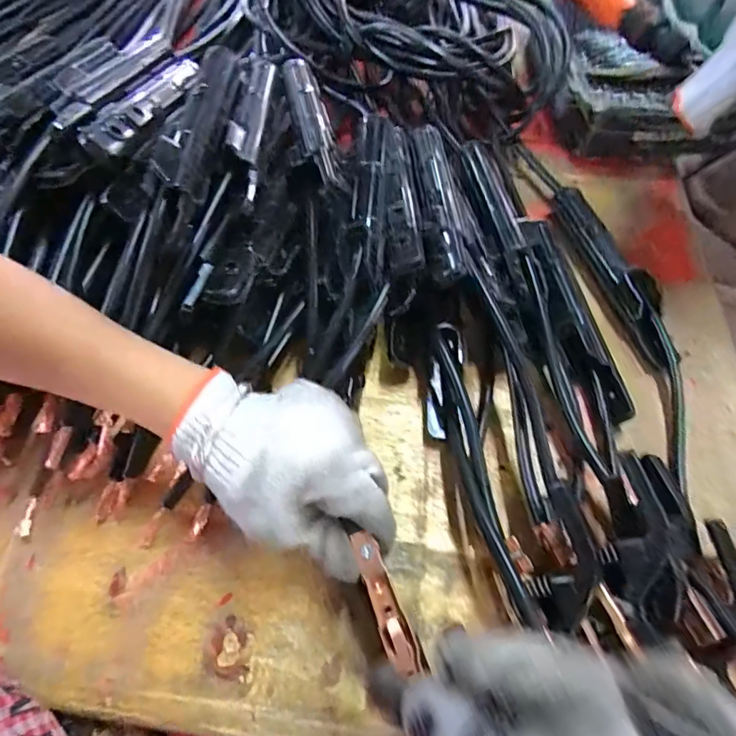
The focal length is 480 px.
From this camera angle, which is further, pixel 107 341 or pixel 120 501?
pixel 120 501

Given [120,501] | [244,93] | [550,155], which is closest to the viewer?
[120,501]

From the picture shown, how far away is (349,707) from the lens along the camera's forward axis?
0.897 ft

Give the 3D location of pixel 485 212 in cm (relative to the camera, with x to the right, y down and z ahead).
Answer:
(9.6, -12.7, 39.6)

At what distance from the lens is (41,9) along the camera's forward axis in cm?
66.5

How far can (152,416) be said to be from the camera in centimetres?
28.0

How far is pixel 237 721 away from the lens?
0.889ft

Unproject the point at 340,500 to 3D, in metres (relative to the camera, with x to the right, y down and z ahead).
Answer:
(-0.014, 0.069, 0.250)

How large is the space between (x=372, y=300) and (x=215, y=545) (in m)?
0.20

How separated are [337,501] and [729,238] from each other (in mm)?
576

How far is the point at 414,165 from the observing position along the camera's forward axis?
1.311 ft

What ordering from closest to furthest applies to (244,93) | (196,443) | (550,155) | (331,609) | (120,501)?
(196,443)
(331,609)
(120,501)
(244,93)
(550,155)

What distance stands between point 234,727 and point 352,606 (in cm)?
8.9

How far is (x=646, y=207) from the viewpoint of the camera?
0.48 m

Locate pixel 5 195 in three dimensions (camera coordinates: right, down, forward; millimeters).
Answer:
(-243, -116, 323)

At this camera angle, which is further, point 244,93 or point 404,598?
point 244,93

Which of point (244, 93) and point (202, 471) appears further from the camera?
point (244, 93)

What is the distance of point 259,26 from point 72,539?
604 millimetres

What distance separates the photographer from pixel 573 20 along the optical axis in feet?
1.98

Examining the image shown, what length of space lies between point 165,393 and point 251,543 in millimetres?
119

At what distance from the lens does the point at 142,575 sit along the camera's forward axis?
0.31 meters

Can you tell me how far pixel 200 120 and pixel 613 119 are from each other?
39.7 centimetres

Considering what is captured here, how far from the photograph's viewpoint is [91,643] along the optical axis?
288mm
